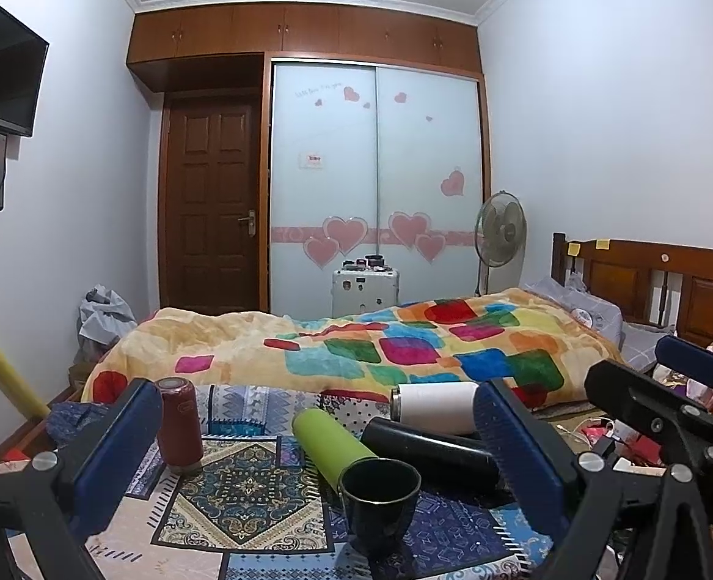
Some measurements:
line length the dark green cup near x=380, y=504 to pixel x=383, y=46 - 267 centimetres
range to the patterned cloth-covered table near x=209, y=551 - 29 centimetres
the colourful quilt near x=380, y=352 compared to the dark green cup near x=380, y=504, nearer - the dark green cup
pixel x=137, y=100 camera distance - 223 centimetres
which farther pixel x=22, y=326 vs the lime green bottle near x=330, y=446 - pixel x=22, y=326
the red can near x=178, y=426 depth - 40 centimetres
